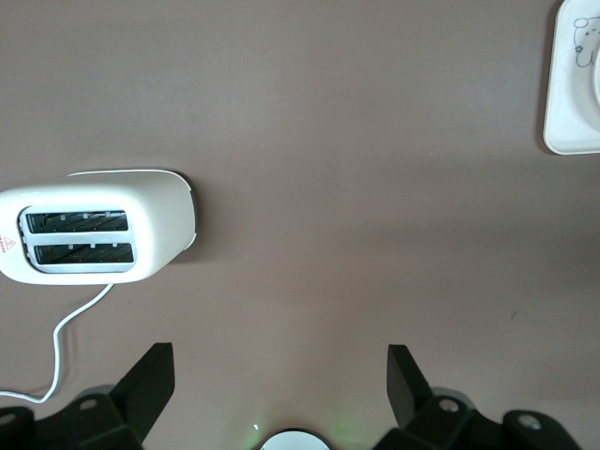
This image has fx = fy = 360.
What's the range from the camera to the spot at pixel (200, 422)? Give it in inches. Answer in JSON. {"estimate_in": 27.8}
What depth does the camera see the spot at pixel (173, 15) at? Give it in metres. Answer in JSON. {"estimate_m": 0.519}
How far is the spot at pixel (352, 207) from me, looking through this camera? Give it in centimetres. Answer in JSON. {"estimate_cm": 58.2}
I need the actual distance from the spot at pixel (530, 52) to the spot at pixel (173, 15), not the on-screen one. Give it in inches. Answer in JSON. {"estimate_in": 20.2}
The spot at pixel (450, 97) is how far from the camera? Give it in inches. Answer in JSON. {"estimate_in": 20.9}
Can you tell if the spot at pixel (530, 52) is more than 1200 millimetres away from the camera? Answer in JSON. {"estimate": false}
